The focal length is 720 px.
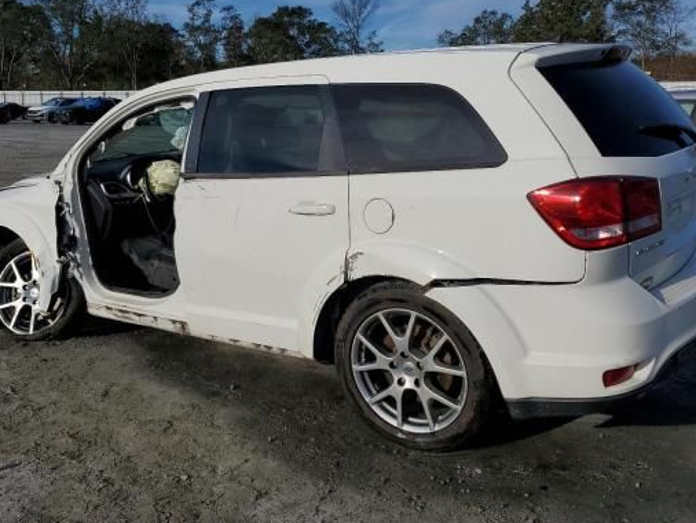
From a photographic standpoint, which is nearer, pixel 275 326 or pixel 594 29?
pixel 275 326

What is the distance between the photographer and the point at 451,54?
3153 millimetres

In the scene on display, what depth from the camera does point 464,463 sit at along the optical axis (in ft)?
10.4

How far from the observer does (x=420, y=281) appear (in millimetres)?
3014

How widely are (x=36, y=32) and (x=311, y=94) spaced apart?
86075 mm

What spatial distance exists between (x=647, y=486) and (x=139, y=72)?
82143 mm

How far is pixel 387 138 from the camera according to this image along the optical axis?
3195 mm

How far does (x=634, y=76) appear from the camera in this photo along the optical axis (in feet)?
11.2

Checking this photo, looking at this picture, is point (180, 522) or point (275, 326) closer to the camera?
point (180, 522)

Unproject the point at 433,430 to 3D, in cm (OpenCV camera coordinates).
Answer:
(38, 74, 320)

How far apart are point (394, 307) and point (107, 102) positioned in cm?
4625

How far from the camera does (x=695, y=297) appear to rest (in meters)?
3.08

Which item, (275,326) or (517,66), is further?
(275,326)

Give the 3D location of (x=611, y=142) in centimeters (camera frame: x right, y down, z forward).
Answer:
(105, -48, 289)

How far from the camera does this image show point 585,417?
3.59 m

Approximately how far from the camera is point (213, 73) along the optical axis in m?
3.85

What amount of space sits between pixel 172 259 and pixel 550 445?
2.48 m

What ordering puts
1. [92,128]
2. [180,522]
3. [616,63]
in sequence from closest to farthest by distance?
[180,522], [616,63], [92,128]

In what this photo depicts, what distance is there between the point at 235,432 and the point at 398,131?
1.63 m

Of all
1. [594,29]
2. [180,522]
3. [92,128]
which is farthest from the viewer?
[594,29]

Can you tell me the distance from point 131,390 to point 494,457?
2.04 m

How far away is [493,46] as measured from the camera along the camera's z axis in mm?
3388

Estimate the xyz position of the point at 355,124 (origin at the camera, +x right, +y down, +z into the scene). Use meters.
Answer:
(0.03, -0.63, 3.30)
